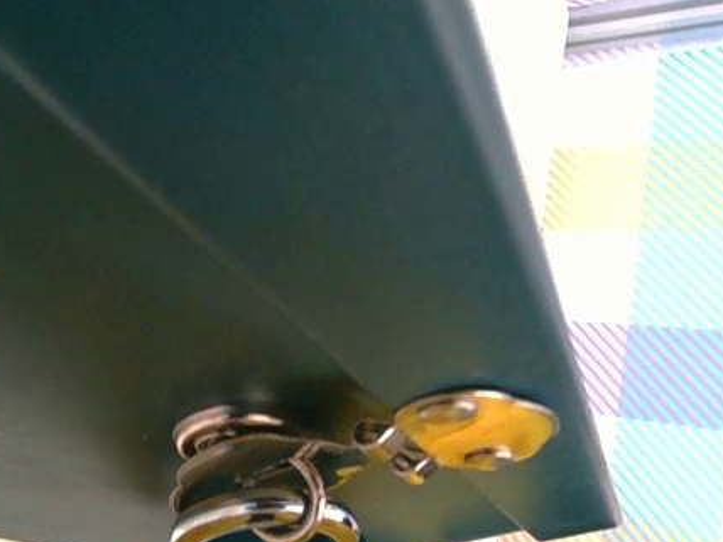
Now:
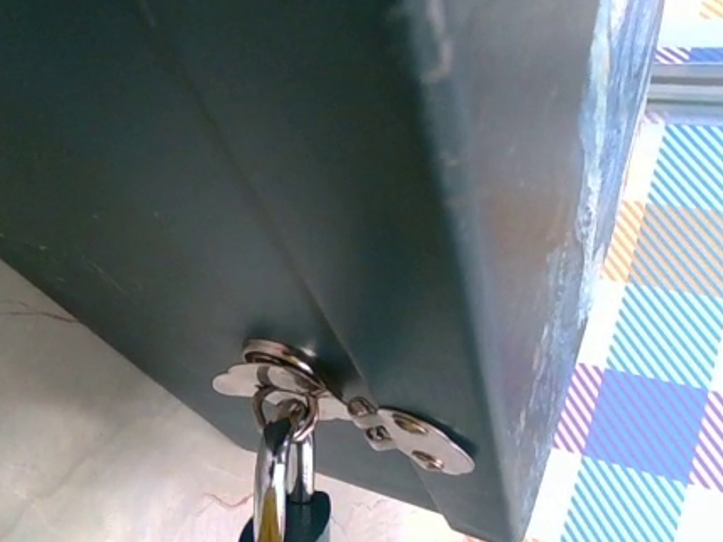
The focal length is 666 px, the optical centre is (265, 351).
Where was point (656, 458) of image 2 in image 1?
[694, 410]
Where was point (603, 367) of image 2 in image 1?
[627, 323]
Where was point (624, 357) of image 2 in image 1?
[648, 310]
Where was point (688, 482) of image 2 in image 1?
out of view
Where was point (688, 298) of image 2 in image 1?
[707, 236]
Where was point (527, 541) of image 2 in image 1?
hidden
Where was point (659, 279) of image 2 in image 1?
[673, 221]
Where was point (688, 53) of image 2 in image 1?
out of view
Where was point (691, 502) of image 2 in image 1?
out of view
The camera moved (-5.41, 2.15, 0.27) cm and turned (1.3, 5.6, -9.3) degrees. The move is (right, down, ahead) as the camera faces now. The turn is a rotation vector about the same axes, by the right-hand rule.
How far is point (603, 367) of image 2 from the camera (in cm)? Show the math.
Match in image 1: (627, 323)
Lens distortion: small
Without the rotation = (627, 323) rotated by (-1.3, -5.6, 9.3) degrees = (546, 390)
Parallax in x = 546 - 603 = -57 px
Pixels from centre = 546 - 265 = 281 px
Depth = (focal length * move right - pixels from centre * move ahead) / parallax = (666 * (-5.41) - 281 * 0.27) / (-57) = (-3603.06 - 75.87) / (-57) = -3678.93 / (-57) = 64.5 cm
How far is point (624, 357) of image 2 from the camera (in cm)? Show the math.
Match in image 1: (648, 310)
Lens distortion: small
Without the rotation = (648, 310) rotated by (-1.3, -5.6, 9.3) degrees = (566, 381)
Parallax in x = 566 - 624 = -58 px
Pixels from centre = 566 - 265 = 301 px
Depth = (focal length * move right - pixels from centre * move ahead) / parallax = (666 * (-5.41) - 301 * 0.27) / (-58) = (-3603.06 - 81.27) / (-58) = -3684.33 / (-58) = 63.5 cm
